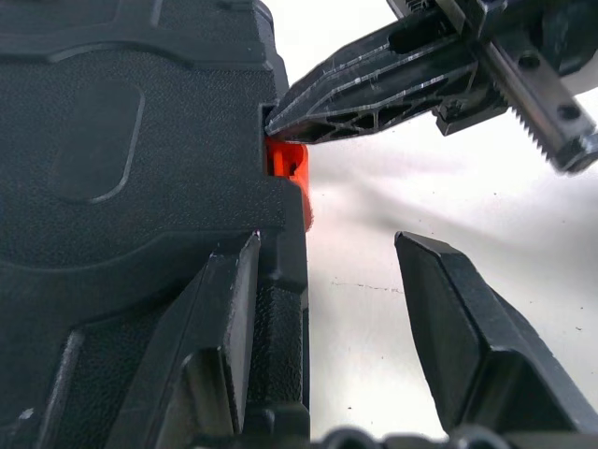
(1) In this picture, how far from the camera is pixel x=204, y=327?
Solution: ~2.5 inches
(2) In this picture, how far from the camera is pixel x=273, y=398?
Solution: ~3.3 inches
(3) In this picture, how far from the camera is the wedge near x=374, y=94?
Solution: ~4.8 inches
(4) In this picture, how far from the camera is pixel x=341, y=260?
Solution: ~6.8 inches
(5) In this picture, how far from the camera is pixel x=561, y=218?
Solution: ~7.8 inches
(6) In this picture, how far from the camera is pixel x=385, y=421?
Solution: ~5.2 inches
